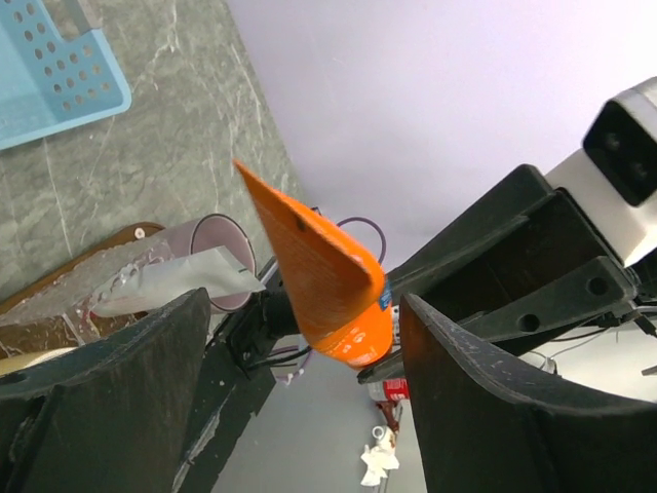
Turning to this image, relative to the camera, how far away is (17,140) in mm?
275

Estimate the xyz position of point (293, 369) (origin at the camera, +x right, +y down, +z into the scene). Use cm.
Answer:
(-5.3, 18.3, 66.1)

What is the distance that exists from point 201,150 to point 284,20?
0.288 meters

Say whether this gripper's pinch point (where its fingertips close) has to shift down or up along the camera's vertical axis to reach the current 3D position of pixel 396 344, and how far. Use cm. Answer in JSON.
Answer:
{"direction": "down", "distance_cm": 2.7}

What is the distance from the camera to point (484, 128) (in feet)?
2.314

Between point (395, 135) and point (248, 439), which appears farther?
point (395, 135)

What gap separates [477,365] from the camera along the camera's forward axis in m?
0.085

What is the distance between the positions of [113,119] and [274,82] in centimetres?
36.8

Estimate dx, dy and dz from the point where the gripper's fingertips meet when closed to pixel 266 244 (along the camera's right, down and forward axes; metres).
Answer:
(-0.087, -0.021, 0.532)

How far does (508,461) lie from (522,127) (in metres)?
0.715

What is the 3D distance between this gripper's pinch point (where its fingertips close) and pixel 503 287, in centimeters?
13.1

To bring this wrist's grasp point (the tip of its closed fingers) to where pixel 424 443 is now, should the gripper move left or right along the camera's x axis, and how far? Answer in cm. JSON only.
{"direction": "right", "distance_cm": 3.3}

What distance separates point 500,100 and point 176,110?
47.3cm

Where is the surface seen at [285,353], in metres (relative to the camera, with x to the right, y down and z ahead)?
(-0.061, 0.152, 0.628)

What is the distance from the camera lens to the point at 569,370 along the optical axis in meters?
0.889

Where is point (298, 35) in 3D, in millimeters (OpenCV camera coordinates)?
(-49, -341, 716)

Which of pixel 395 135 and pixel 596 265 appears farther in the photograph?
pixel 395 135

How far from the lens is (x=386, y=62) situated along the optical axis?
0.698m

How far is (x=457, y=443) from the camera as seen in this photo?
8.7cm

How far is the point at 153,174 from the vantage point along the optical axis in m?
0.492

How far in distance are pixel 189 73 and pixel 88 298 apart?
1.329 feet

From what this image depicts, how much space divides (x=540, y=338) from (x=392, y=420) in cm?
84.6

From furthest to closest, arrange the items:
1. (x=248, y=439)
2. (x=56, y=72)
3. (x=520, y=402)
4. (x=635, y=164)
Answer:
(x=248, y=439)
(x=56, y=72)
(x=635, y=164)
(x=520, y=402)

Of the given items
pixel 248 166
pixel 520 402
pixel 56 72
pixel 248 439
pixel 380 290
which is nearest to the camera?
pixel 520 402

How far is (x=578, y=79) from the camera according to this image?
637 mm

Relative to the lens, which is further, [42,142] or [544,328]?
[42,142]

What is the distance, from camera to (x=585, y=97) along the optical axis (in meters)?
0.645
